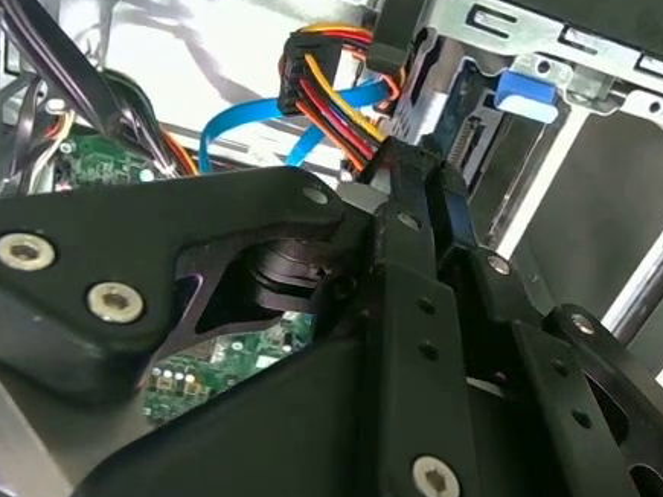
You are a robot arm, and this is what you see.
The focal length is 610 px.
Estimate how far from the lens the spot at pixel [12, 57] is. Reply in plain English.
Maybe 23.8cm.

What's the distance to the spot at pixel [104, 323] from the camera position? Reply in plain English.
I'd say 7.2cm.

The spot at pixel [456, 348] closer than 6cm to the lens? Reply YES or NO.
NO

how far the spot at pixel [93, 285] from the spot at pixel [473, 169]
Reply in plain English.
Straight line: 13.0cm.

